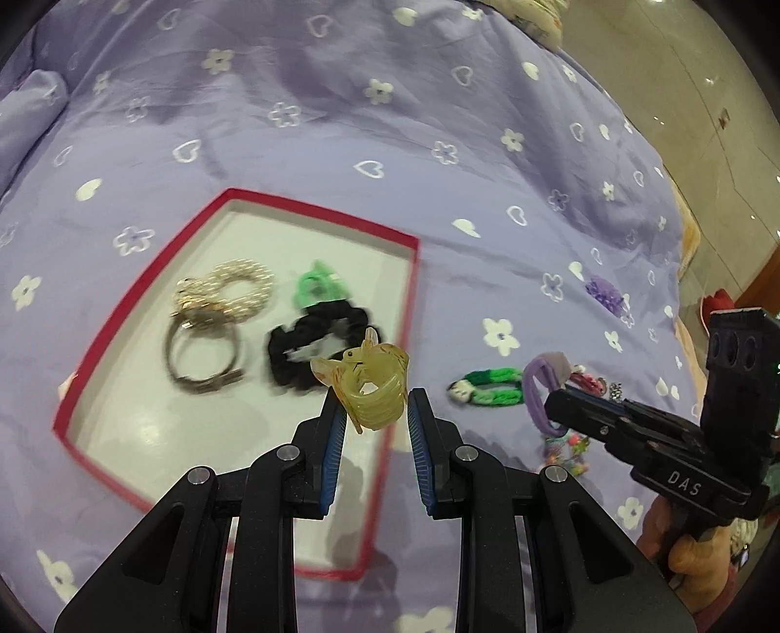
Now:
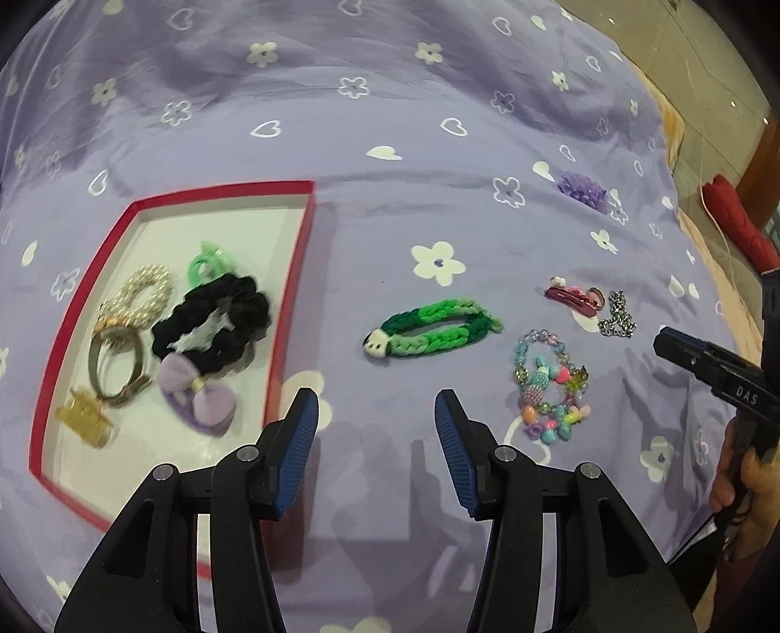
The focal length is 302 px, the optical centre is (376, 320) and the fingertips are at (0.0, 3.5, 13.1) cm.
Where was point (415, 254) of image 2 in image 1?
[485, 325]
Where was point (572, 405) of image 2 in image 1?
[578, 461]
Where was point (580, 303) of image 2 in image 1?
[591, 388]
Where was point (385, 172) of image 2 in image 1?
[466, 246]
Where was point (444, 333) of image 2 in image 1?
[505, 392]
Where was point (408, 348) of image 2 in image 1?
[480, 399]
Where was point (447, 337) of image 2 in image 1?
[506, 395]
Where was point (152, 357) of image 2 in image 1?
[250, 354]
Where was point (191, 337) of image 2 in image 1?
[309, 350]
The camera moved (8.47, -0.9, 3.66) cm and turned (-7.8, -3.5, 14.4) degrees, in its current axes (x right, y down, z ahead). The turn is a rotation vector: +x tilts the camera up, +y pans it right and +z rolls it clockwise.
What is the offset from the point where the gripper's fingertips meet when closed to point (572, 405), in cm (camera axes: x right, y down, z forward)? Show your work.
Same point in image 1: (578, 461)
Lens distortion: too large to triangulate
Depth ≈ 17.4 cm
Right of the camera ≈ 13.8 cm
Down from the camera ≈ 6.0 cm
Offset = (right, down, depth) − fingertips = (13.8, 6.0, 17.4) − (0.0, 3.5, 13.1) = (13.8, 2.5, 4.3) cm
Would the fingertips close on that exact spot? no
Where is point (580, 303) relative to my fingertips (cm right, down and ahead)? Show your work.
Same point in image 1: (591, 388)
Lens distortion: too large to triangulate
Depth ≈ 21.9 cm
Right of the camera ≈ 17.8 cm
Down from the camera ≈ -1.5 cm
Offset = (right, down, depth) − fingertips = (17.8, -1.5, 21.9) − (0.0, 3.5, 13.1) = (17.8, -5.0, 8.8) cm
Would the fingertips close on that exact spot? no
